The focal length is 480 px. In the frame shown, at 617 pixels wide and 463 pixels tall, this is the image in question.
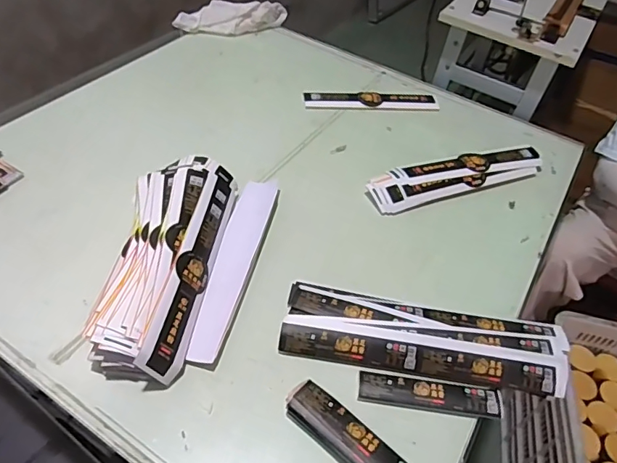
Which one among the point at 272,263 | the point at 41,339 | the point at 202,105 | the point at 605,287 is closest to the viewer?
the point at 41,339

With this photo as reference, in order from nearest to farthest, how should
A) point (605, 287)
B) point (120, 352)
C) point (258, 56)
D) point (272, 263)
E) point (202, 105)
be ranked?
point (120, 352)
point (272, 263)
point (202, 105)
point (258, 56)
point (605, 287)

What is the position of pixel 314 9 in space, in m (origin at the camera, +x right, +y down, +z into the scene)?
(0.029, -1.036, 2.245)

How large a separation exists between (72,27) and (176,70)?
51.1cm

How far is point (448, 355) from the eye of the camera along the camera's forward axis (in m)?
0.64

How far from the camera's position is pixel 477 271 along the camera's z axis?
30.05 inches

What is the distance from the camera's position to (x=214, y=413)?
585 millimetres

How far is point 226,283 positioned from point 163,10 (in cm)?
120.3

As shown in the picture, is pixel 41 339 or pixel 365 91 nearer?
pixel 41 339

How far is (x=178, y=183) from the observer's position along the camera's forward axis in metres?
0.75

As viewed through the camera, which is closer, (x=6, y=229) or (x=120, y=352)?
(x=120, y=352)

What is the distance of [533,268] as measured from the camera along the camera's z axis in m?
0.78

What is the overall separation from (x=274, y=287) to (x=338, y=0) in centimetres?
194.9

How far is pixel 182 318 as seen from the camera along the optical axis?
2.061ft

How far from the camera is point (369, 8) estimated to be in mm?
2416

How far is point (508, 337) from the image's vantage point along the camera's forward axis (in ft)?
2.18

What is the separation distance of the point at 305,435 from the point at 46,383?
1.064ft

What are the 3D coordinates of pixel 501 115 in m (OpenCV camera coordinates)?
(0.452, -0.272, 1.125)

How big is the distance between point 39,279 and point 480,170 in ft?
2.50

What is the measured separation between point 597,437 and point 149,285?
0.90 meters

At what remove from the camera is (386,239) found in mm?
802

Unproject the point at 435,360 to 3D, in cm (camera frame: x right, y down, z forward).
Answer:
(16.8, 17.0, 63.7)
